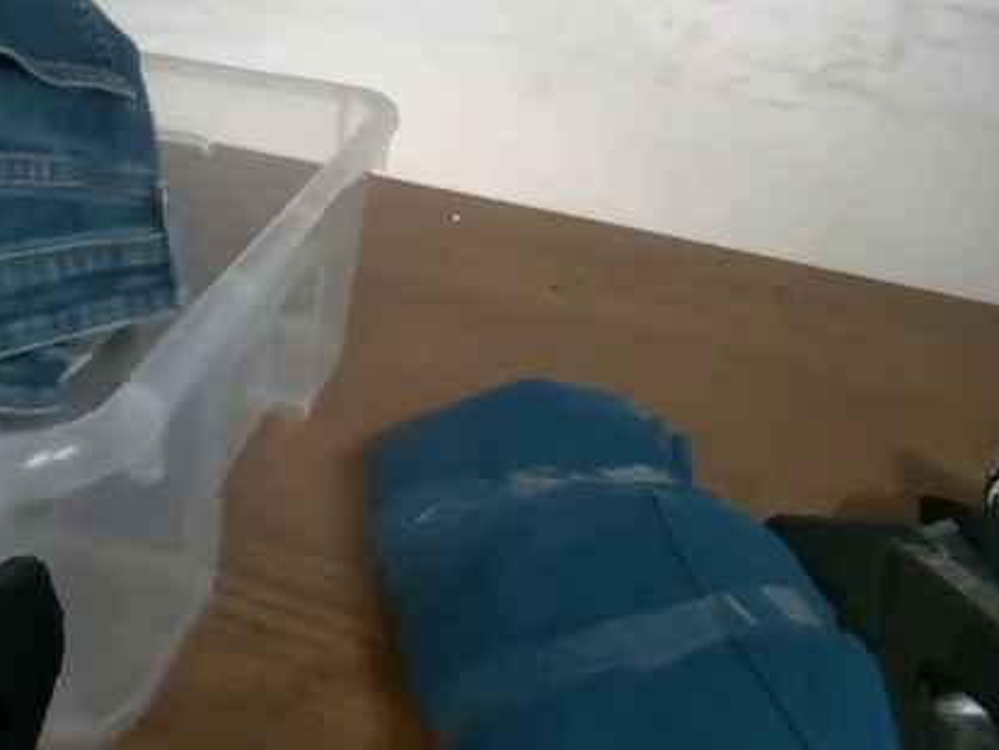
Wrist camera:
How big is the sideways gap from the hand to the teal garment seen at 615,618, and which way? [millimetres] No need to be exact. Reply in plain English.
To be in line with the teal garment seen at 615,618, the fingertips should slide 51 millimetres to the right.
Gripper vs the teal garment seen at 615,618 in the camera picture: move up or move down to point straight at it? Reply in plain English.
For pointing at the teal garment seen at 615,618, the required shift in the wrist image is down.
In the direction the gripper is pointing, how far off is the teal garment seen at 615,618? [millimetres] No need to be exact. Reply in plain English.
Looking down the gripper's axis, the fingertips are behind the teal garment seen at 615,618 by 95 millimetres.
